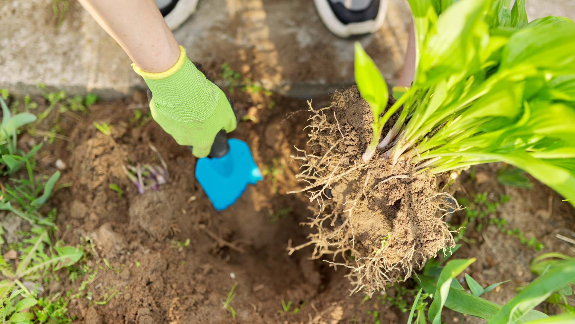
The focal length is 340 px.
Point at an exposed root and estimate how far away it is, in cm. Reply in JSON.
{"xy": [368, 202], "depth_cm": 39.9}
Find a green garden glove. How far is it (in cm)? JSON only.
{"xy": [189, 105], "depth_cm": 39.9}
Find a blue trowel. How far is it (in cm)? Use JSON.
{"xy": [226, 170], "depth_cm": 59.2}
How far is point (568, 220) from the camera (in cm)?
54.8
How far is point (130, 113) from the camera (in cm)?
58.7
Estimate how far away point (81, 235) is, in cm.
48.1
